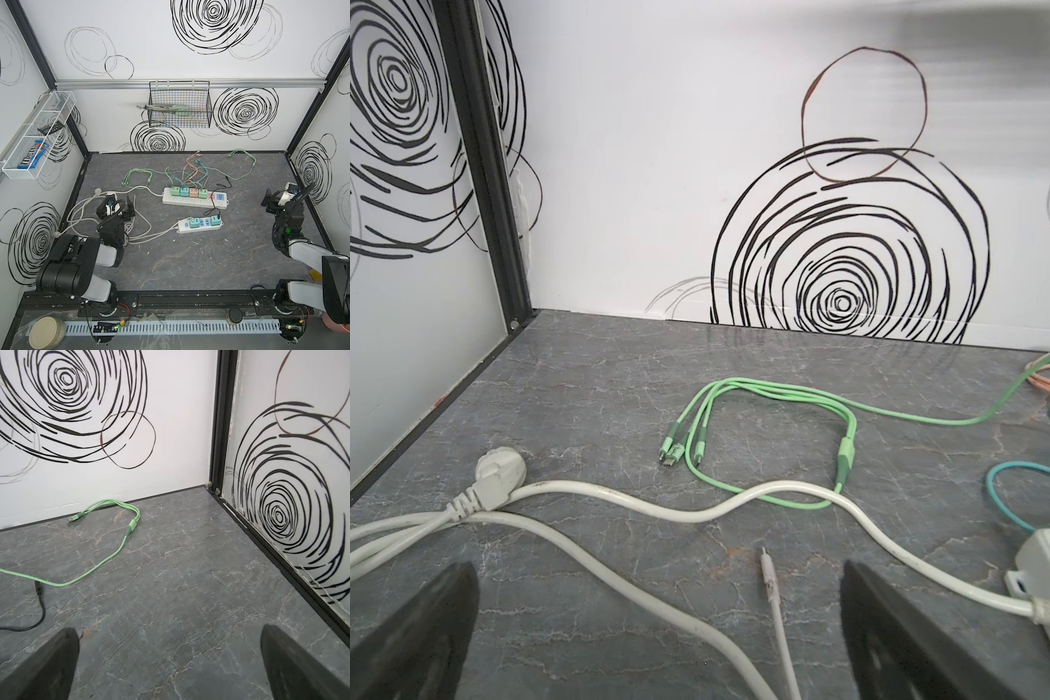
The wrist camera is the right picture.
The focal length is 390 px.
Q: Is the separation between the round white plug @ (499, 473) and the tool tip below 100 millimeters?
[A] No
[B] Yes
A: [A] No
